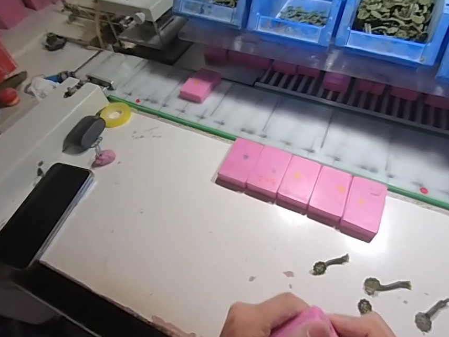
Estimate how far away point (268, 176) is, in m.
0.42
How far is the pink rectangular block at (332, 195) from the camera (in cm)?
40.0
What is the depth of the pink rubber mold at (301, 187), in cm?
41.3
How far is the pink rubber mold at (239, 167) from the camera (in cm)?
43.7
